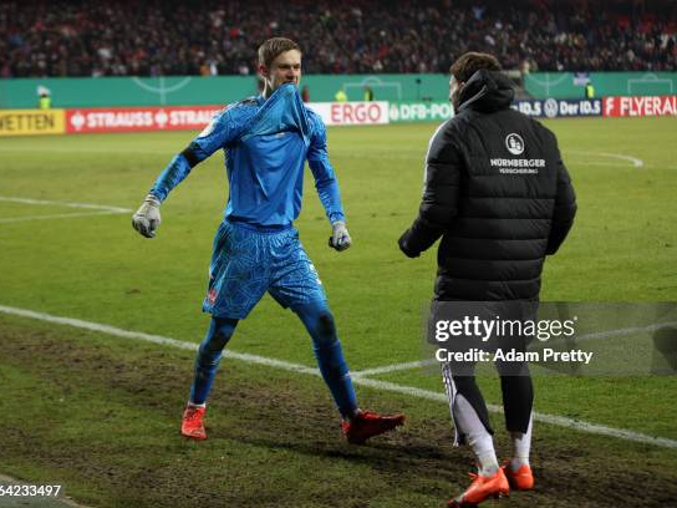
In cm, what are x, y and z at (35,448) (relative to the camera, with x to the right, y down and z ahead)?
(-147, 94, 546)

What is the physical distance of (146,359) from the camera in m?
7.54

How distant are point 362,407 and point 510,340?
1.81 meters

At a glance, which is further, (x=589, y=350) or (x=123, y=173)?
(x=123, y=173)

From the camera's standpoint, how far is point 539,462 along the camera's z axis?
16.7ft

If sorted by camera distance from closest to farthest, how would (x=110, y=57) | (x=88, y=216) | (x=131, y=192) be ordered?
(x=88, y=216), (x=131, y=192), (x=110, y=57)

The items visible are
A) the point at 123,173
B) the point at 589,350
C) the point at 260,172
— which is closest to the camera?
the point at 260,172

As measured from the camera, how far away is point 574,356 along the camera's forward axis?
24.6 ft

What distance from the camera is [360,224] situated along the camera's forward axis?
1424 centimetres

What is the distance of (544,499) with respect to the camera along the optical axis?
15.1 feet

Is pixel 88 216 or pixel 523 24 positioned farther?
pixel 523 24

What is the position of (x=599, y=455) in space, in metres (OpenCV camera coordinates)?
(1.20, 0.93, 5.18)

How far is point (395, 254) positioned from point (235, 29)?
4152 centimetres

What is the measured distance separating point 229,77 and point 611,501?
44607 mm

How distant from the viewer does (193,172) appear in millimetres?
22866

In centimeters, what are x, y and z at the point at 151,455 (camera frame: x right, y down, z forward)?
(-89, 96, 538)

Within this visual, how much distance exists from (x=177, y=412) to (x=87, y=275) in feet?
16.8

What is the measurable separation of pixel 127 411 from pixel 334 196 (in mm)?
1701

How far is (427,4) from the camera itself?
189 feet

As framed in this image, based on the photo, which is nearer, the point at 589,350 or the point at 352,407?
the point at 352,407

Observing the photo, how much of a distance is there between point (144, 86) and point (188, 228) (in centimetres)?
3281

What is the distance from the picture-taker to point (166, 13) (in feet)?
164

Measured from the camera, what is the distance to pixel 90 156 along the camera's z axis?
90.7ft
